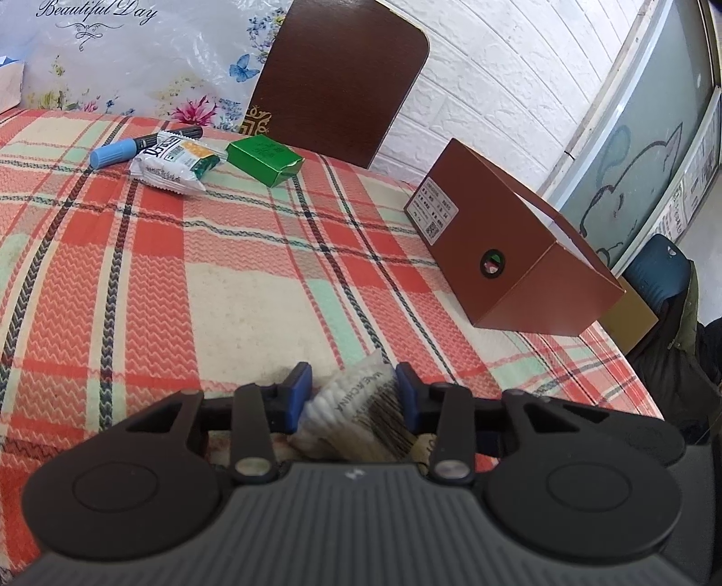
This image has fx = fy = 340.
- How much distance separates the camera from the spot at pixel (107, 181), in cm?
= 18.9
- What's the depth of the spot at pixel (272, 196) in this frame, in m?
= 0.284
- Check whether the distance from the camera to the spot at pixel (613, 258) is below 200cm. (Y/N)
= Y
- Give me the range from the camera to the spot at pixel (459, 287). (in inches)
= 11.8
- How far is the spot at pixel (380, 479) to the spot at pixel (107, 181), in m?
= 0.254
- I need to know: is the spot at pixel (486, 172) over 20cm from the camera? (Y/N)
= Y
